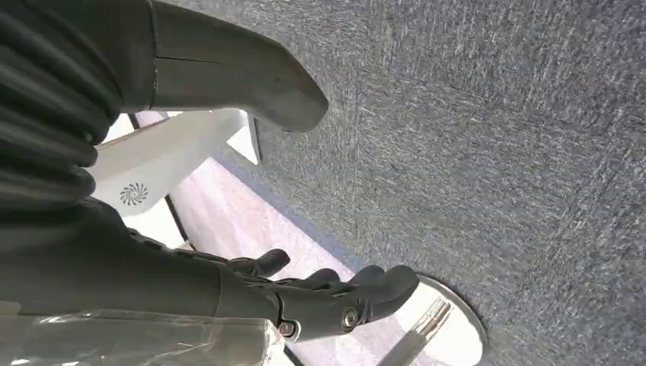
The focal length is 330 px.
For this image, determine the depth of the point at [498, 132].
61.0 cm
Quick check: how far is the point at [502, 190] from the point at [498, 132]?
12.6 cm
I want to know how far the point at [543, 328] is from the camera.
76.1 cm
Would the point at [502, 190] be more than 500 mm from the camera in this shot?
yep
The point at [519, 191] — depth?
63.6 cm
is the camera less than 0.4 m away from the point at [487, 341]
nope
